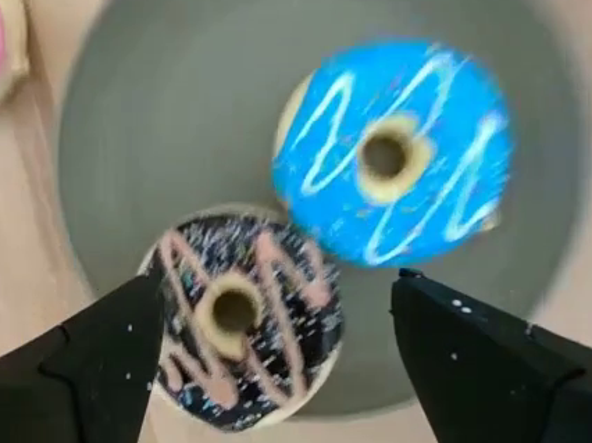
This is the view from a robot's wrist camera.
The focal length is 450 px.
To put a marker next to the chocolate-sprinkled donut at (249, 285) on the side nearest the blue donut at (403, 93), should it go on the left or right of the chocolate-sprinkled donut at (249, 285) in the photo?
Answer: Right
If the image were spun half a turn in its own plane, would the chocolate-sprinkled donut at (249, 285) lie to the right or left of the blue donut at (403, 93)?
Answer: Right
